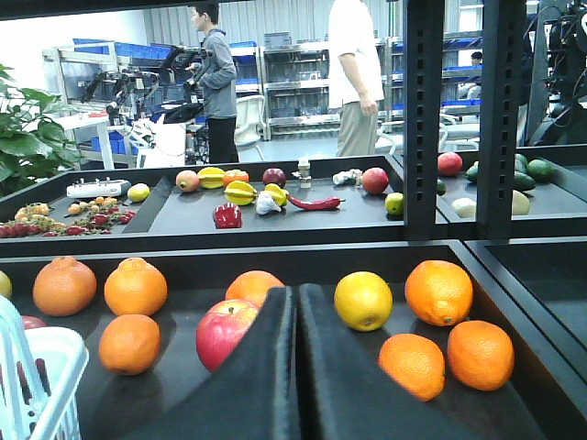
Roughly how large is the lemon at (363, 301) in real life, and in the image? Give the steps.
Physical span ≈ 8.4 cm
Endpoints: (363, 271), (363, 331)
Apparent span = 331 − 271 = 60 px
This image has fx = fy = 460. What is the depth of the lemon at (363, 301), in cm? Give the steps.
Depth = focal length × physical span ÷ apparent span = 460 × 8.4 ÷ 60 = 64.4 cm
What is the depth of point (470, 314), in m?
0.67
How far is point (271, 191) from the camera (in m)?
1.28
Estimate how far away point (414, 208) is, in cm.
82.2
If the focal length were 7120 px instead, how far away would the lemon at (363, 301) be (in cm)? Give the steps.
Depth = focal length × physical span ÷ apparent span = 7120 × 8.4 ÷ 60 = 996.8 cm
